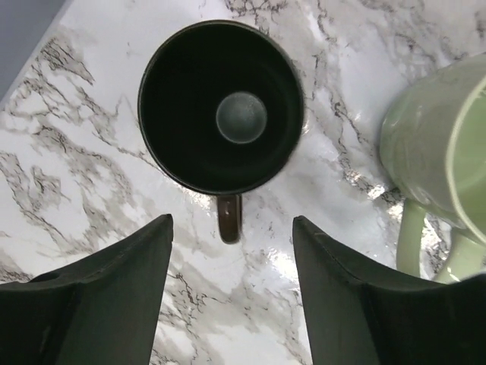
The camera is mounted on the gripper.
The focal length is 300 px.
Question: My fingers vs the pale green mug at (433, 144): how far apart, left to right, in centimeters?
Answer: From here, 8.4 centimetres to the right.

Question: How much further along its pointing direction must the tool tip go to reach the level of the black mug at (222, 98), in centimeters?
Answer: Still 8.4 centimetres.

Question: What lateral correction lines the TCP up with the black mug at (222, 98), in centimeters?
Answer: 0.8 centimetres to the left, more or less.

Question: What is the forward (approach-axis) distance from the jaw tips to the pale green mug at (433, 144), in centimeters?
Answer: About 1.0 centimetres along the axis.

